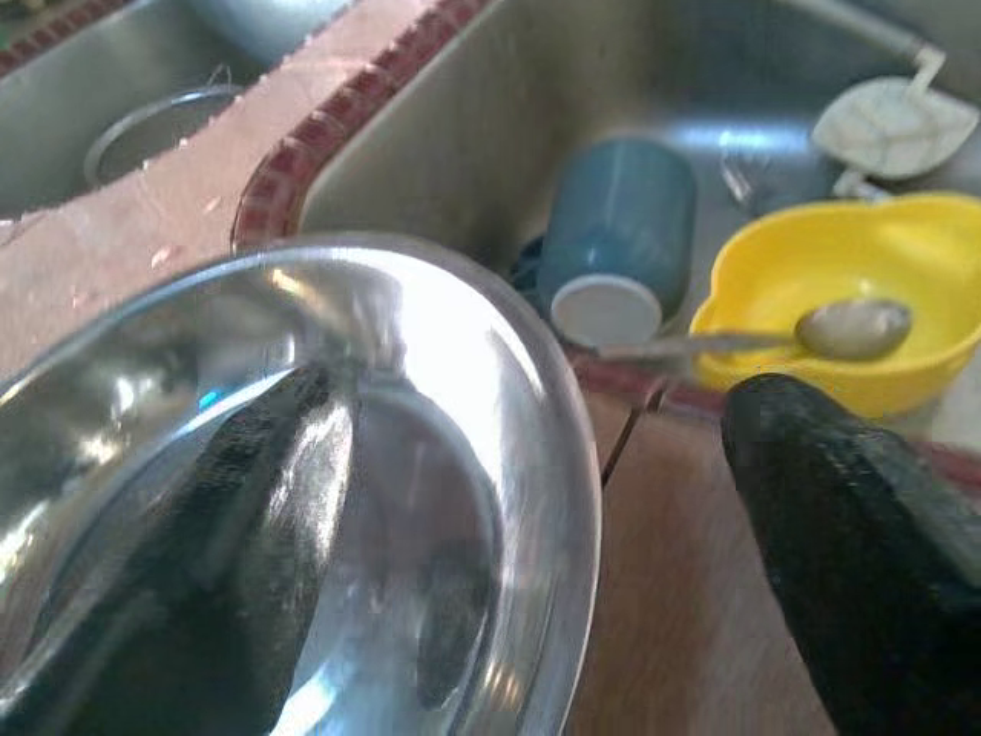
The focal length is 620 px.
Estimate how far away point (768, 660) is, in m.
0.10
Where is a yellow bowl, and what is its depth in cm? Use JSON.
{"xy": [908, 249], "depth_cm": 27.9}
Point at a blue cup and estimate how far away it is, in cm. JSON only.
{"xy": [615, 269], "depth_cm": 30.2}
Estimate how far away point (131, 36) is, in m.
0.62
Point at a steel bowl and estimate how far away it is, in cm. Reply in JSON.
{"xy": [475, 491], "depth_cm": 12.1}
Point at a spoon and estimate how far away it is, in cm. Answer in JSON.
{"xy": [863, 328], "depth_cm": 28.1}
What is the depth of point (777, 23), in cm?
35.5
